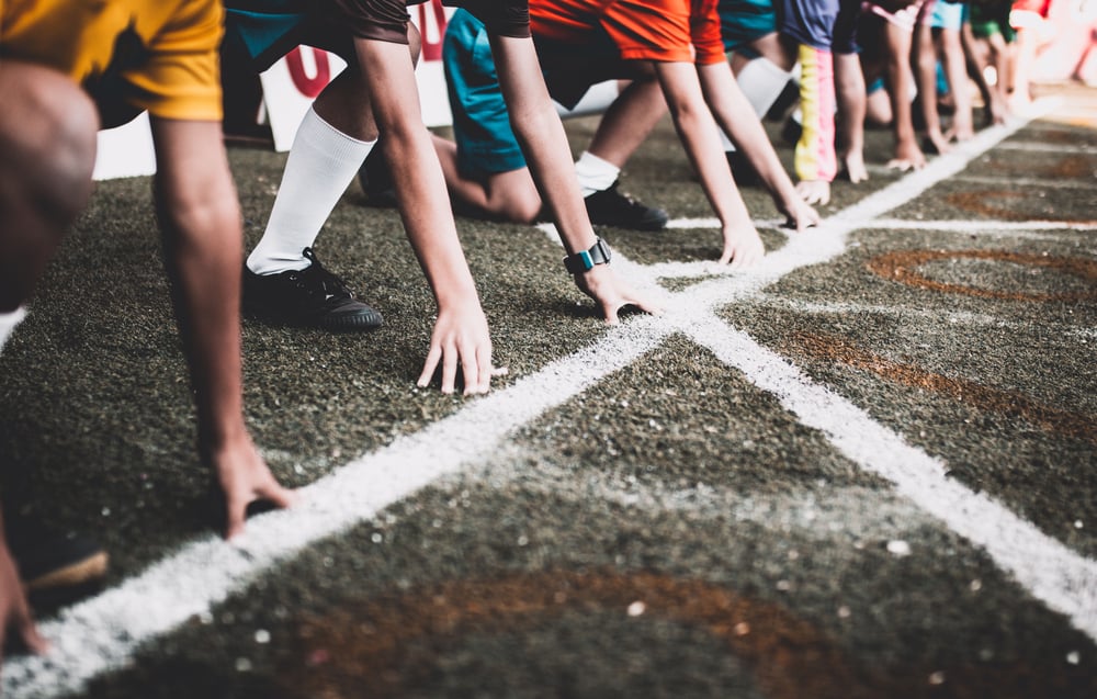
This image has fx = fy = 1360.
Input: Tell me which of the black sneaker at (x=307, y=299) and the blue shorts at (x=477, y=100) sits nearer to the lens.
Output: black sneaker
